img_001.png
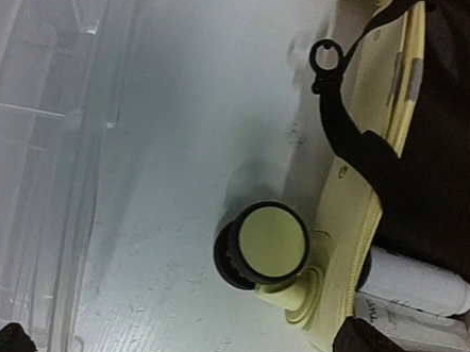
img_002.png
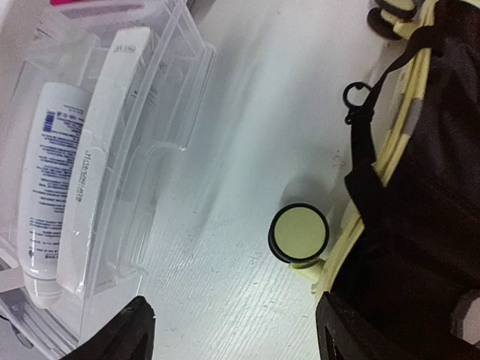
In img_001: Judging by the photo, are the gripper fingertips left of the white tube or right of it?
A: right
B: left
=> B
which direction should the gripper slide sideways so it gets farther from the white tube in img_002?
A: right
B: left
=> A
